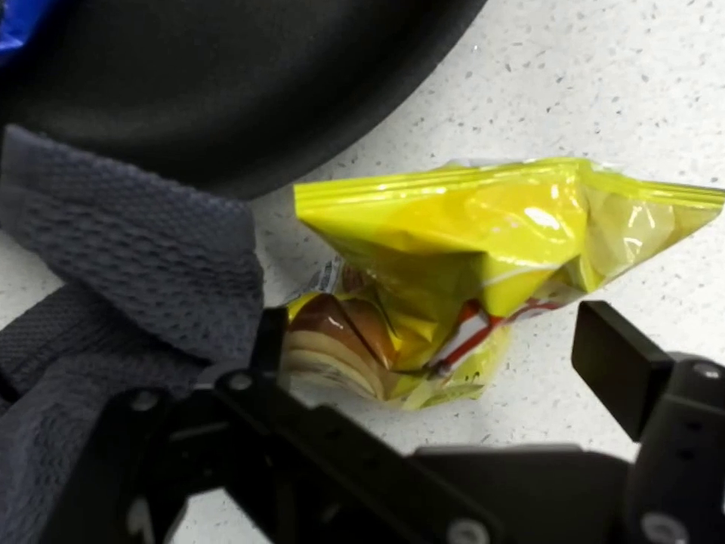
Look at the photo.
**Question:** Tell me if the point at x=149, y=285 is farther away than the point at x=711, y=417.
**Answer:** yes

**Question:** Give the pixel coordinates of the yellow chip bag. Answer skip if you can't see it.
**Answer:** x=491, y=264

